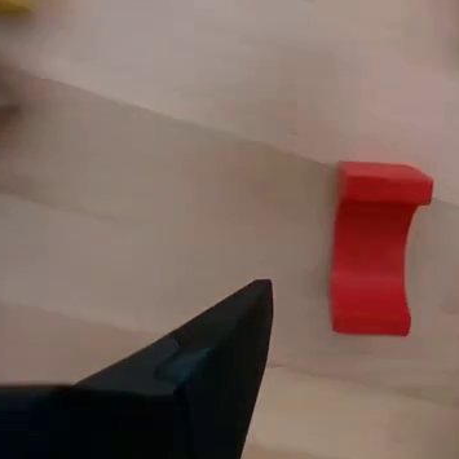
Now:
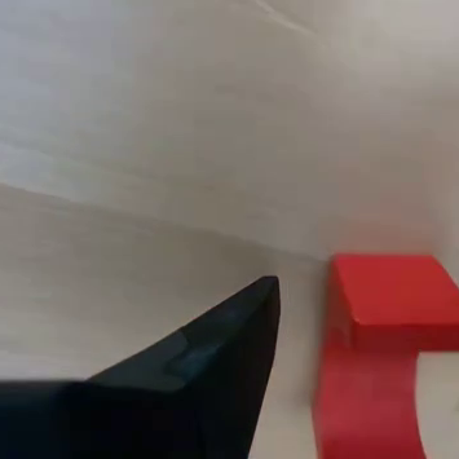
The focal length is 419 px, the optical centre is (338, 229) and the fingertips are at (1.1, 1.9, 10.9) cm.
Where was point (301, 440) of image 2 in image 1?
[319, 314]
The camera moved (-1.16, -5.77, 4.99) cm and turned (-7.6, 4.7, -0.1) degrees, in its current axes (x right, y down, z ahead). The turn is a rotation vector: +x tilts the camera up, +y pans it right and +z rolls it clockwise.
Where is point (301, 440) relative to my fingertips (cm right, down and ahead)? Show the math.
Match in image 1: (319, 314)
Lens distortion: small
Without the rotation = (319, 314) rotated by (7.6, -4.7, 0.1) degrees = (285, 258)
Shift in y = 258 - 440 = -182 px
Pixels from centre = 258 - 229 = 29 px
Depth = (focal length × move down - pixels from centre × move ahead) / shift = (419 × (-5.77) - 29 × 4.99) / (-182) = (-2417.63 - 144.71) / (-182) = -2562.34 / (-182) = 14.1 cm
Right of the camera = (x - centre x) × depth / focal length = (301 - 338) × 14.1 / 419 = -1.2 cm
Down from the camera = (y - centre y) × depth / focal length = (440 - 229) × 14.1 / 419 = 7.1 cm
From the fingertips = (right, down, depth) - fingertips = (-1.2, 7.1, 14.1) - (1.1, 1.9, 10.9) = (-2.3, 5.2, 3.2) cm
Between the fingers? no
